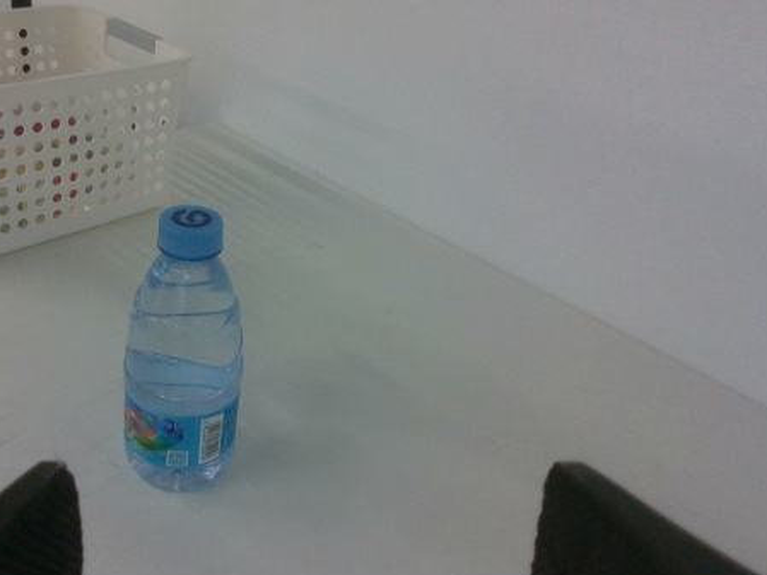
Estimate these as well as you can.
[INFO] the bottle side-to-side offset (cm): 5.2 to the left
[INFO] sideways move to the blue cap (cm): 4.6 to the left
